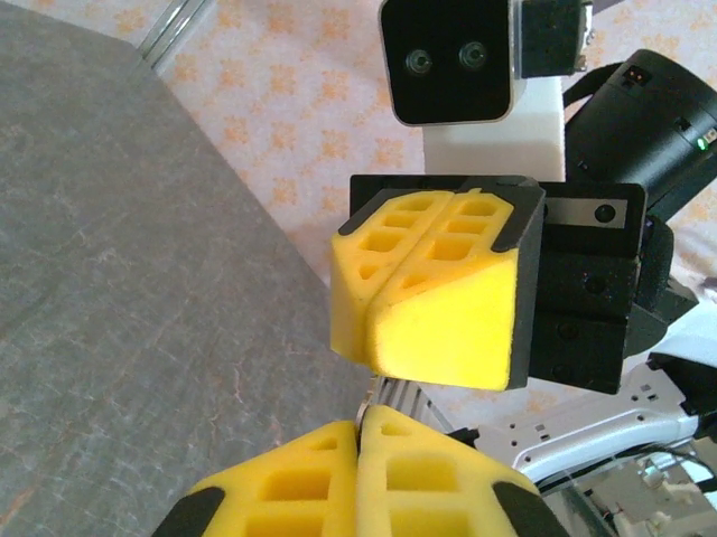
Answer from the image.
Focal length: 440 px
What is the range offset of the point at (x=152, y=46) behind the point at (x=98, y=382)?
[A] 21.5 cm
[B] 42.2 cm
B

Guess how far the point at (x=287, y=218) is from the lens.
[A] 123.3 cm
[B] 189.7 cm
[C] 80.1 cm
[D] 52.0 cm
C

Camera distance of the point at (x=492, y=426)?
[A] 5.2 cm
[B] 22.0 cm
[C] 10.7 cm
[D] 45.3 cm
D

